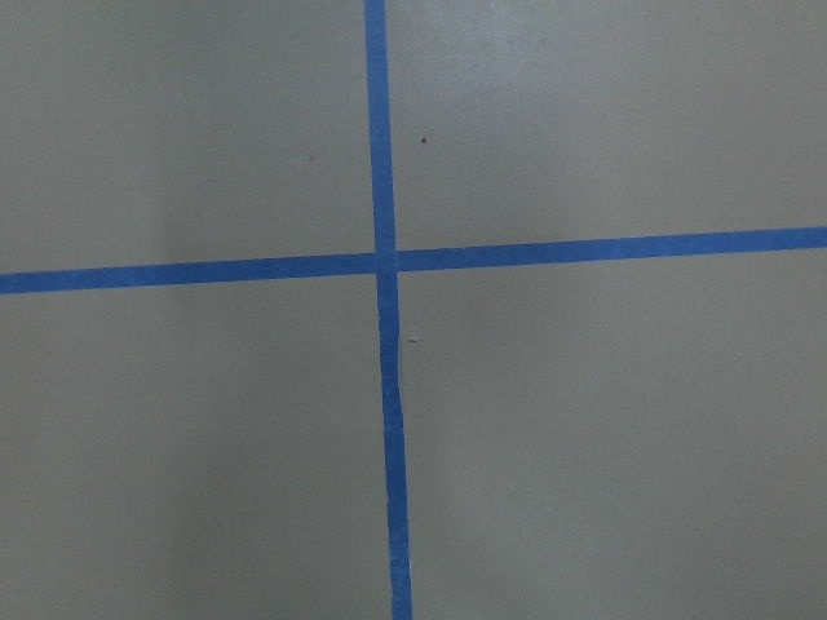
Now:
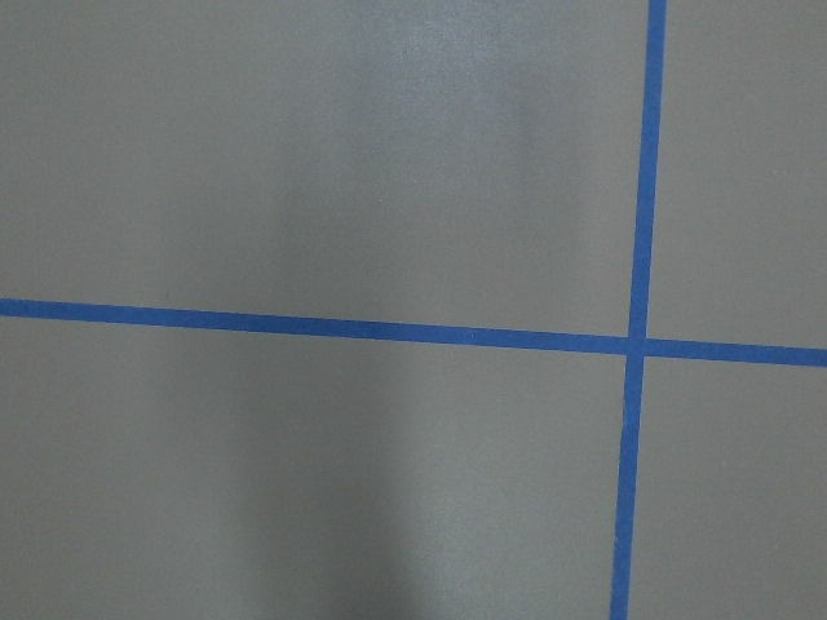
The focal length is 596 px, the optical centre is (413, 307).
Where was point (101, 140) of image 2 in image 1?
[557, 43]
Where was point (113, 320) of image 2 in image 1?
[598, 258]
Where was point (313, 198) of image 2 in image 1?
[822, 83]
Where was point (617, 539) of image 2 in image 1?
out of view
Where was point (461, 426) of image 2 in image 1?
out of view
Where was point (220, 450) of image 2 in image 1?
[745, 396]
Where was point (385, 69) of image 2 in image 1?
out of view
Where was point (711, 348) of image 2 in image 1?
out of view
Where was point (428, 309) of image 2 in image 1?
out of view
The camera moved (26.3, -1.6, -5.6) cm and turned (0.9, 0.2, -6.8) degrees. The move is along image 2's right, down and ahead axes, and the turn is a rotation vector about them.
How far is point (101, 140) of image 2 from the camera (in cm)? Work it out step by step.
In image 1: (557, 43)
Lens distortion: small
With the camera's turn undone = (557, 43) rotated by (-0.9, -0.2, 6.8) degrees = (583, 73)
Shift in x = 583 - 101 = 482 px
Pixels from centre = 583 - 413 = 170 px
Depth = (focal length * move right - pixels from centre * move ahead) / shift = (596 * 26.3 - 170 * (-5.6)) / 482 = (15674.8 - (-952)) / 482 = 16626.8 / 482 = 34.5 cm
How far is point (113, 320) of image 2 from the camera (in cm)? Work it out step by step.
In image 1: (598, 258)
Lens distortion: small
With the camera's turn undone = (598, 258) rotated by (-0.9, -0.2, 6.8) degrees = (600, 290)
Shift in x = 600 - 113 = 487 px
Pixels from centre = 600 - 413 = 187 px
Depth = (focal length * move right - pixels from centre * move ahead) / shift = (596 * 26.3 - 187 * (-5.6)) / 487 = (15674.8 - (-1047.2)) / 487 = 16722 / 487 = 34.3 cm
